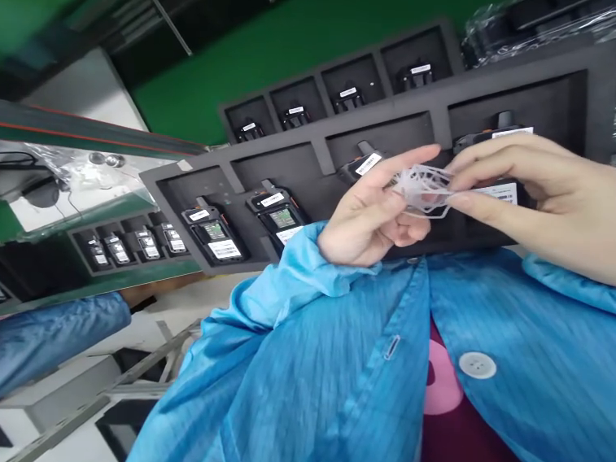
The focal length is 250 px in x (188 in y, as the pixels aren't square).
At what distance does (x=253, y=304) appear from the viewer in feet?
0.937

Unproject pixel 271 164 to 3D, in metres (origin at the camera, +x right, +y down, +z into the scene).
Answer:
(-0.045, -0.109, 0.307)

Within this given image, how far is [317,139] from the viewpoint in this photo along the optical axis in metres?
0.262

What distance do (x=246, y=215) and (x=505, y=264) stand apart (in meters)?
0.299

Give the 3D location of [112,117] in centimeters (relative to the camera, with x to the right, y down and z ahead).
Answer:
(-53.9, -41.3, 66.7)

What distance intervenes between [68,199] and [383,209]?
1055 mm

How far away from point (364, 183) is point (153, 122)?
76.2 cm

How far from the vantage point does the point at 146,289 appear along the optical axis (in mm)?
1375

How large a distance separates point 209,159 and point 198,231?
0.451 feet

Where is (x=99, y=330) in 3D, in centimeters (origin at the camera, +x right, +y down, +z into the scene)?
(-85.8, 53.7, 104.9)

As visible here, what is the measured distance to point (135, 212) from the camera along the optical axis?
0.741 m

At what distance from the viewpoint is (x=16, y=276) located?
777 millimetres

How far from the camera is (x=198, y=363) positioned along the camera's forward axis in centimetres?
22.0

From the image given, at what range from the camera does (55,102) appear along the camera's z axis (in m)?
0.705

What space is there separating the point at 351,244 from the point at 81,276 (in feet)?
3.538

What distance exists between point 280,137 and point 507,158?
20.6 cm

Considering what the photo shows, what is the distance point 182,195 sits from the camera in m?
0.354

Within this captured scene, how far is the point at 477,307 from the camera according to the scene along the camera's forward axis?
19.4cm
